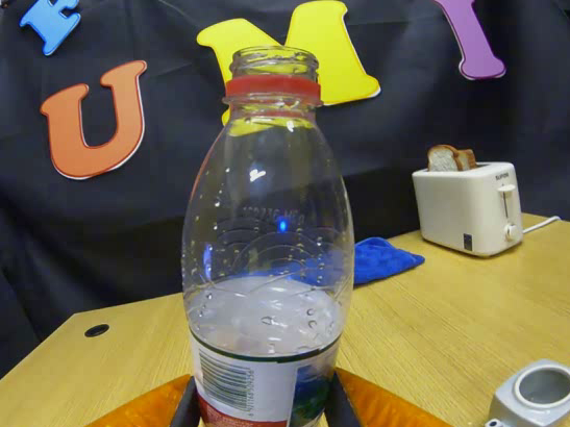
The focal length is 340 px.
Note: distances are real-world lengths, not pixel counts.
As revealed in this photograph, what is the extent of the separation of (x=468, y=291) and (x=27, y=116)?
1022mm

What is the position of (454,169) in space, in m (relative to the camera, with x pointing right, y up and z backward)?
(0.297, 0.093, -0.527)

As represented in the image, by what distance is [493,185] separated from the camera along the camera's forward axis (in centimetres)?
43.5

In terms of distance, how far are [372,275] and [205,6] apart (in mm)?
745

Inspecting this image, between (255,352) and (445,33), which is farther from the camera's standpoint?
(445,33)

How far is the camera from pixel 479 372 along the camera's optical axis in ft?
0.784

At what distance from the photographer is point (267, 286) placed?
89 millimetres

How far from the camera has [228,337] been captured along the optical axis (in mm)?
89

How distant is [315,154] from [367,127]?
0.589 metres

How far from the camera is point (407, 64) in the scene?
0.635 m

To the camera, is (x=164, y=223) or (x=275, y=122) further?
(x=164, y=223)

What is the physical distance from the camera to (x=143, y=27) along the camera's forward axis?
0.642 meters

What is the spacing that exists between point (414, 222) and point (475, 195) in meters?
0.245

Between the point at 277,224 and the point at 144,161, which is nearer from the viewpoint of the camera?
the point at 277,224

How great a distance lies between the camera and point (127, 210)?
0.636 m

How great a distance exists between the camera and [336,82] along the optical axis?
62.5 centimetres

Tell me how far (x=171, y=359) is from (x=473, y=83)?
880 millimetres

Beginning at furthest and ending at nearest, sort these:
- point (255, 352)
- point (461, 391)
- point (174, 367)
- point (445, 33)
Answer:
point (445, 33) → point (174, 367) → point (461, 391) → point (255, 352)

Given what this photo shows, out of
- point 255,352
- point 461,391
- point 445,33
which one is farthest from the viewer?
point 445,33

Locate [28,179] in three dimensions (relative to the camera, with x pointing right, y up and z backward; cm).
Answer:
(-61.0, 10.9, -62.5)

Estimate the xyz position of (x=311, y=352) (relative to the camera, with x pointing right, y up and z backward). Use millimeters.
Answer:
(8, -48, -93)

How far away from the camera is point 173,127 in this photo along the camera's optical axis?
63.7cm

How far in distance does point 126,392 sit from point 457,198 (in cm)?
56.7
